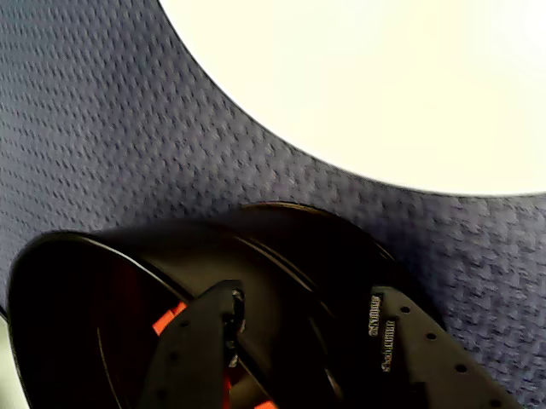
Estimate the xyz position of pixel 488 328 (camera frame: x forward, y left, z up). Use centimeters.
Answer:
(14.8, -6.4, -4.5)

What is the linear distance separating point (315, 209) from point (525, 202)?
0.246 feet

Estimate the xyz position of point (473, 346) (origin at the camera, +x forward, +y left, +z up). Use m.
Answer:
(0.151, -0.059, -0.052)

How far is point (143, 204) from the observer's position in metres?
0.212

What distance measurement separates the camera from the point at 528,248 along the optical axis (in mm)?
134

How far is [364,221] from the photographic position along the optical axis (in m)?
0.165

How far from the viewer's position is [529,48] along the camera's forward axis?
0.117 m

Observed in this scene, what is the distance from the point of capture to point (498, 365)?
0.481 feet

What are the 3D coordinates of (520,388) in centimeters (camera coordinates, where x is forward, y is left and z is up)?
(14.2, -7.9, -6.9)

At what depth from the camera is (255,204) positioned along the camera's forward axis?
176 millimetres

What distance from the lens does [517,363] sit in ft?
0.470

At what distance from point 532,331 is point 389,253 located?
6.1 centimetres

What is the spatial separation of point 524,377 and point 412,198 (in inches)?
3.12

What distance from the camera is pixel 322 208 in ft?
0.552

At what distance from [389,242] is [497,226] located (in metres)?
0.040

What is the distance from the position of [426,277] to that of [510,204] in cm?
4.0

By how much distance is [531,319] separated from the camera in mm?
138
